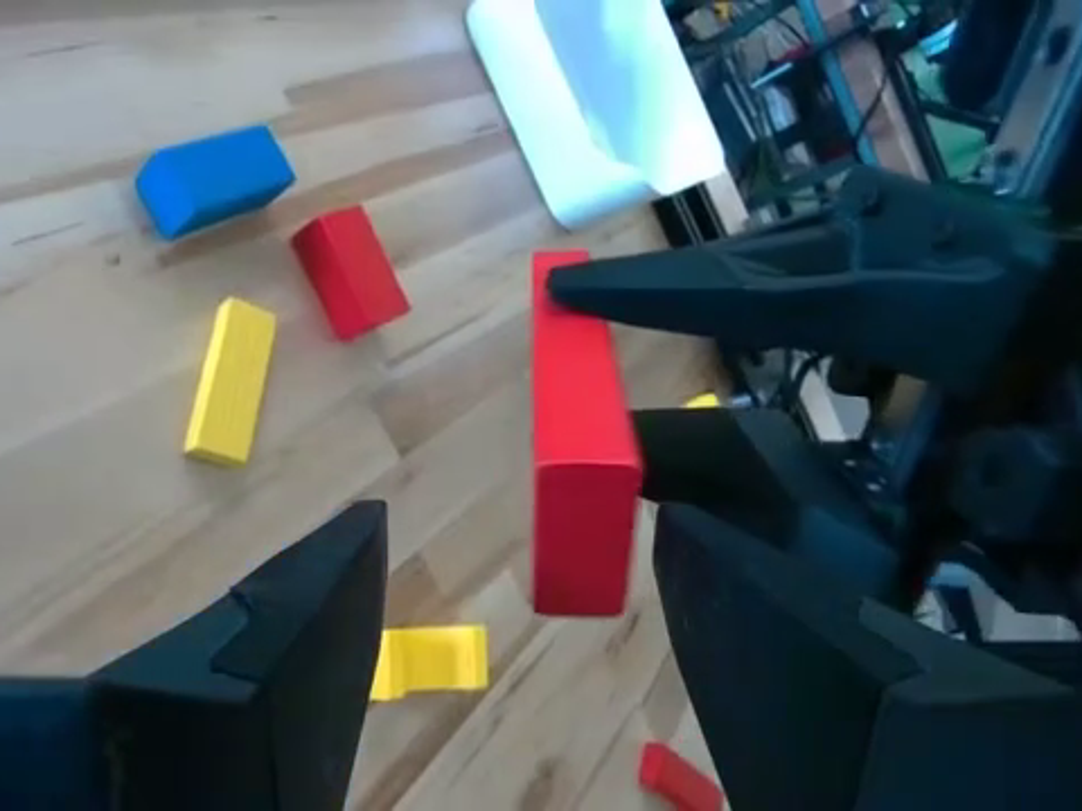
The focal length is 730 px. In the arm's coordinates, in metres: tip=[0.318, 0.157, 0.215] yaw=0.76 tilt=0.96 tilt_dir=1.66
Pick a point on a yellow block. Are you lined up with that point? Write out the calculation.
Yellow block: pixel (240, 350)
Going straight down, the gripper lands at: (86, 624)
Offset right in the image ≈ 0.040 m
Offset up in the image ≈ 0.119 m
Image right, in the arm's axes = (cos(yaw), sin(yaw)) = (cos(0.76), sin(0.76)) = (0.725, 0.689)
Image up, in the arm's axes = (-sin(yaw), cos(yaw)) = (-0.689, 0.725)
Move = offset right × image right + offset up × image up = 0.040 × (0.725, 0.689) + 0.119 × (-0.689, 0.725) = (-0.053, 0.114) m
New position = tip + move = (0.318, 0.157) + (-0.053, 0.114) = (0.265, 0.271) m
Distance to move = √((-0.053)² + 0.114²) = 0.126 m
Lined up (within 0.02 m)? 0.126 ≥ 0.02, so no
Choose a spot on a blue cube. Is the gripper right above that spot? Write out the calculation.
Blue cube: pixel (219, 176)
Going straight down, the gripper lands at: (86, 624)
Offset right in the image ≈ 0.014 m
Offset up in the image ≈ 0.191 m
Image right, in the arm's axes = (cos(yaw), sin(yaw)) = (cos(0.76), sin(0.76)) = (0.725, 0.689)
Image up, in the arm's axes = (-sin(yaw), cos(yaw)) = (-0.689, 0.725)
Move = offset right × image right + offset up × image up = 0.014 × (0.725, 0.689) + 0.191 × (-0.689, 0.725) = (-0.121, 0.148) m
New position = tip + move = (0.318, 0.157) + (-0.121, 0.148) = (0.197, 0.305) m
Distance to move = √((-0.121)² + 0.148²) = 0.191 m
Lined up (within 0.02 m)? 0.191 ≥ 0.02, so no
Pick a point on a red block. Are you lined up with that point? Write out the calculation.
Red block: pixel (339, 246)
Going straight down, the gripper lands at: (86, 624)
Offset right in the image ≈ 0.077 m
Offset up in the image ≈ 0.182 m
Image right, in the arm's axes = (cos(yaw), sin(yaw)) = (cos(0.76), sin(0.76)) = (0.725, 0.689)
Image up, in the arm's axes = (-sin(yaw), cos(yaw)) = (-0.689, 0.725)
Move = offset right × image right + offset up × image up = 0.077 × (0.725, 0.689) + 0.182 × (-0.689, 0.725) = (-0.070, 0.185) m
New position = tip + move = (0.318, 0.157) + (-0.070, 0.185) = (0.248, 0.342) m
Distance to move = √((-0.070)² + 0.185²) = 0.198 m
Lined up (within 0.02 m)? 0.198 ≥ 0.02, so no
